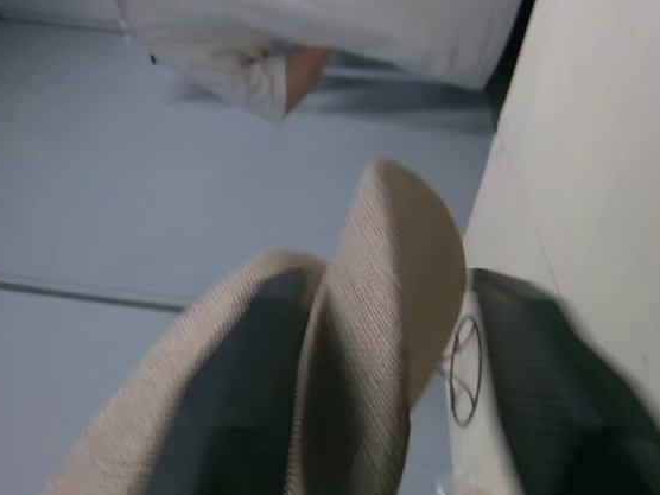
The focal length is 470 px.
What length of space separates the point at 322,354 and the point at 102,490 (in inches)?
1.69

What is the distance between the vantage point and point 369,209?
0.333 feet

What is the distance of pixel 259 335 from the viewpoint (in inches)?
2.87

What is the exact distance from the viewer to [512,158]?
0.64 metres

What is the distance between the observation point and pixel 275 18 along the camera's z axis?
0.69 meters

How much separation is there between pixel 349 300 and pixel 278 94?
808mm

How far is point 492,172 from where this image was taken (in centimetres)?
74.3

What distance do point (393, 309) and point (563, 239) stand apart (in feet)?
1.36

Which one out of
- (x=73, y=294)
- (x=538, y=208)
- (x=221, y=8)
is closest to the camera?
(x=538, y=208)

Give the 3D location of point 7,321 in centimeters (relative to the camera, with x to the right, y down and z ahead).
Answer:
(-63.2, 14.5, 93.0)

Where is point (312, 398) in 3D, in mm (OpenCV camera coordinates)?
(-3, 28, 88)

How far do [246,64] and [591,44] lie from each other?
1.862 feet

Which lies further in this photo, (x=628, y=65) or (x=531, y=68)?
(x=531, y=68)

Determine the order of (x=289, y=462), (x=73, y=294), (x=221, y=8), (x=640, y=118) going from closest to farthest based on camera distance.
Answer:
1. (x=289, y=462)
2. (x=640, y=118)
3. (x=221, y=8)
4. (x=73, y=294)

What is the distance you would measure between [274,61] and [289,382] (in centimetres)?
81.0

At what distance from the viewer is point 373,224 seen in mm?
98

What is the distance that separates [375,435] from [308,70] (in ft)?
2.79

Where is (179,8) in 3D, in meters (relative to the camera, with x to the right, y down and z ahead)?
(-0.227, -0.361, 0.710)

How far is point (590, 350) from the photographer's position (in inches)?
2.71

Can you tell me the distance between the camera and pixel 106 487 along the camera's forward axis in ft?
0.25

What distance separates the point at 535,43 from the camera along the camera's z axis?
1.946 feet

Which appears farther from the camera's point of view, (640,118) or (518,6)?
(518,6)

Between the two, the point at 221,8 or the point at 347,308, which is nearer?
the point at 347,308
